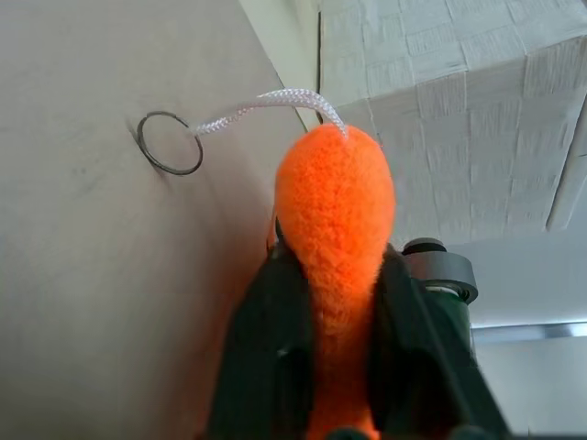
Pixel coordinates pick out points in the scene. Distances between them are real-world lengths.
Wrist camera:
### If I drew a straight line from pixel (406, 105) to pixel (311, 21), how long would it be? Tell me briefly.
0.103 m or so.

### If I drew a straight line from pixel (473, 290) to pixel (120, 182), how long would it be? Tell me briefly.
0.150 m or so.

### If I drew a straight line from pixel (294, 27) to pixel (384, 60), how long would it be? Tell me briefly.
0.067 m or so.

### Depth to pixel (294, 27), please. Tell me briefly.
Estimated at 0.232 m.

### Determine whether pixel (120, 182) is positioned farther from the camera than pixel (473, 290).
no

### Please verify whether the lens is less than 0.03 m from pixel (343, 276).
no

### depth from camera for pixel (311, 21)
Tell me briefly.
0.276 m.

